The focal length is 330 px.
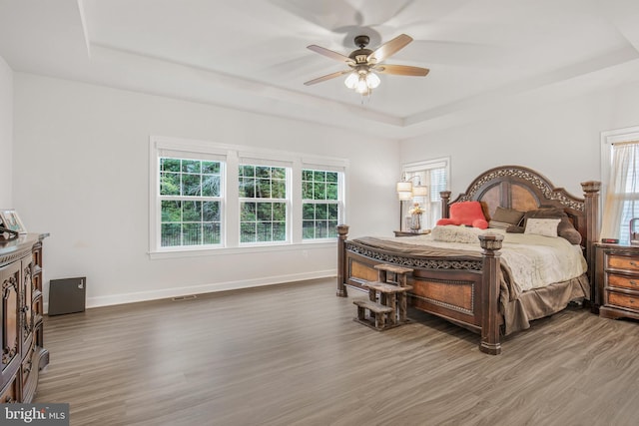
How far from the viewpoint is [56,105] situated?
12.3 ft

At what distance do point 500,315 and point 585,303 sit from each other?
210 cm

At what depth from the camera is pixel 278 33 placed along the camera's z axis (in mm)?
3053

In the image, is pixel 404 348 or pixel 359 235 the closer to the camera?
pixel 404 348

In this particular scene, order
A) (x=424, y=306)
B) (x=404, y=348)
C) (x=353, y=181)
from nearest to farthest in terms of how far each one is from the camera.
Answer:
(x=404, y=348), (x=424, y=306), (x=353, y=181)

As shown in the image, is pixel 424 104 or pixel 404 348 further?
pixel 424 104

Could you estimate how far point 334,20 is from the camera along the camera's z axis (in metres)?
2.84

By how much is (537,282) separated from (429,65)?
2.57 metres

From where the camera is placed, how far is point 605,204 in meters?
3.99

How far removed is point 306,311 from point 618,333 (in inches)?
121

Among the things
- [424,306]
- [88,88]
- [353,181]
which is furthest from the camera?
[353,181]

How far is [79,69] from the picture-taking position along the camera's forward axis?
138 inches

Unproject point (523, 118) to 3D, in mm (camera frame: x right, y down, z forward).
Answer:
(2993, -1390, 4805)

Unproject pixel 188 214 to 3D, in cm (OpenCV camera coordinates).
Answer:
(-186, 3, 465)

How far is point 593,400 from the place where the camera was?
2.05 m

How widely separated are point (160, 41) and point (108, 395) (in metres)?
3.07

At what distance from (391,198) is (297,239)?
2352 millimetres

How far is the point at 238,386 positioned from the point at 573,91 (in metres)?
4.92

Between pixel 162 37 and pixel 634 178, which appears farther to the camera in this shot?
pixel 634 178

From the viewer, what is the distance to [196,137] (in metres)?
4.62

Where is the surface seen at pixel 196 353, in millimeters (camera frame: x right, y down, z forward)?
(-1022, 1167, 2717)

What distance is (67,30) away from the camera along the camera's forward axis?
9.01 ft

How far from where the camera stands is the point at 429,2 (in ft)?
8.53
